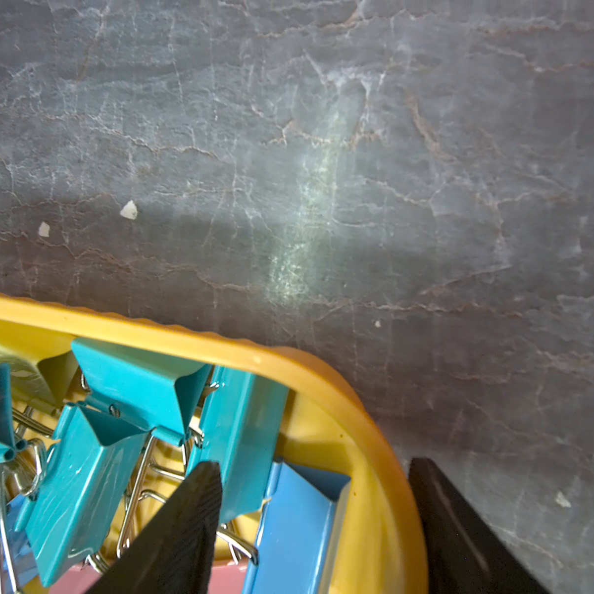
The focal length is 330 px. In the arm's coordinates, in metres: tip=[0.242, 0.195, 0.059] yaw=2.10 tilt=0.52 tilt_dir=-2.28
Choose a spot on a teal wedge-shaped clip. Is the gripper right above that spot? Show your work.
Teal wedge-shaped clip: pixel (149, 386)
Spot straight below the gripper: (331, 425)
Gap right in the image ~ -0.066 m
Gap up in the image ~ 0.018 m
Image right, in the arm's axes = (cos(yaw), sin(yaw)) = (cos(2.10), sin(2.10)) = (-0.505, 0.863)
Image up, in the arm's axes = (-sin(yaw), cos(yaw)) = (-0.863, -0.505)
Move = gap right * image right + gap up * image up = -0.066 * (-0.505, 0.863) + 0.018 * (-0.863, -0.505) = (0.018, -0.066) m
Target = tip + move = (0.242, 0.195) + (0.018, -0.066) = (0.260, 0.129) m
Length of the move = sqrt(0.018**2 + (-0.066)**2) = 0.068 m
Lined up (within 0.02 m)? 0.068 >= 0.02, so no
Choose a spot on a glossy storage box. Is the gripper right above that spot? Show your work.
Glossy storage box: pixel (330, 438)
Spot straight below the gripper: (331, 425)
Gap right in the image ~ 0.001 m
Gap up in the image ~ -0.005 m
Image right, in the arm's axes = (cos(yaw), sin(yaw)) = (cos(2.10), sin(2.10)) = (-0.505, 0.863)
Image up, in the arm's axes = (-sin(yaw), cos(yaw)) = (-0.863, -0.505)
Move = gap right * image right + gap up * image up = 0.001 * (-0.505, 0.863) + (-0.005) * (-0.863, -0.505) = (0.004, 0.003) m
Target = tip + move = (0.242, 0.195) + (0.004, 0.003) = (0.246, 0.198) m
Length of the move = sqrt(0.004**2 + 0.003**2) = 0.005 m
Lined up (within 0.02 m)? 0.005 < 0.02, so yes
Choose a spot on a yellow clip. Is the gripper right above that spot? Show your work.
Yellow clip: pixel (33, 349)
Spot straight below the gripper: (331, 425)
Gap right in the image ~ -0.122 m
Gap up in the image ~ 0.029 m
Image right, in the arm's axes = (cos(yaw), sin(yaw)) = (cos(2.10), sin(2.10)) = (-0.505, 0.863)
Image up, in the arm's axes = (-sin(yaw), cos(yaw)) = (-0.863, -0.505)
Move = gap right * image right + gap up * image up = -0.122 * (-0.505, 0.863) + 0.029 * (-0.863, -0.505) = (0.037, -0.120) m
Target = tip + move = (0.242, 0.195) + (0.037, -0.120) = (0.279, 0.075) m
Length of the move = sqrt(0.037**2 + (-0.120)**2) = 0.126 m
Lined up (within 0.02 m)? 0.126 >= 0.02, so no
